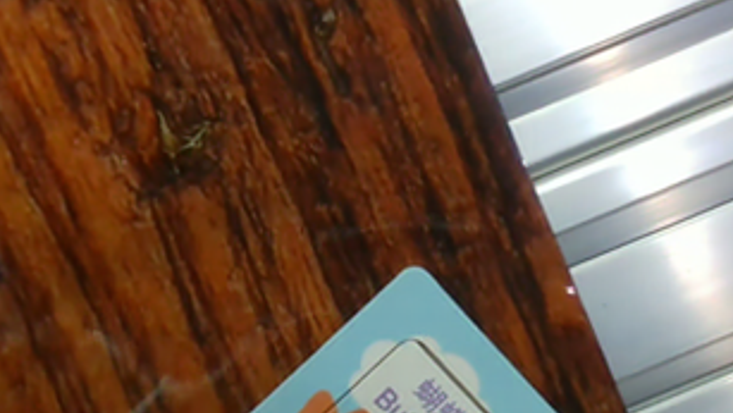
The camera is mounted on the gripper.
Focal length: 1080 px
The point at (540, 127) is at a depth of 11 in.
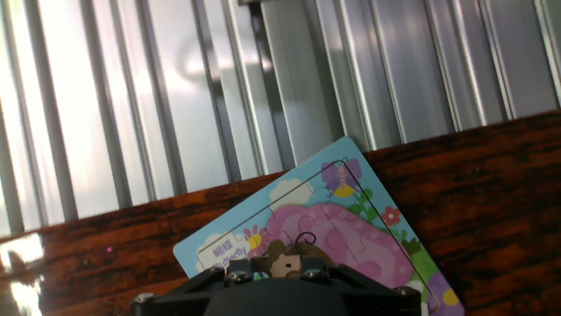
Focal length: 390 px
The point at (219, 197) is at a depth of 11 in.
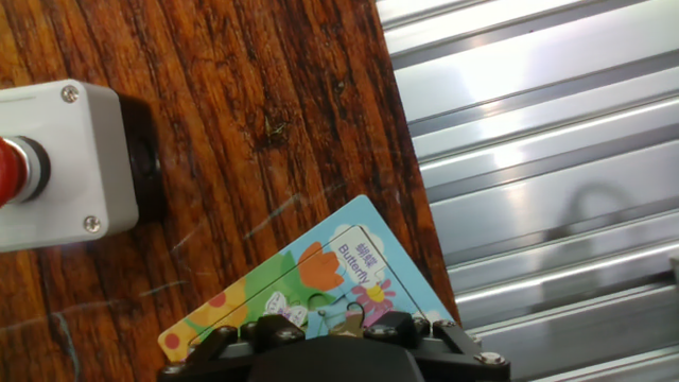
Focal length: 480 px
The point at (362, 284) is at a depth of 11 in.
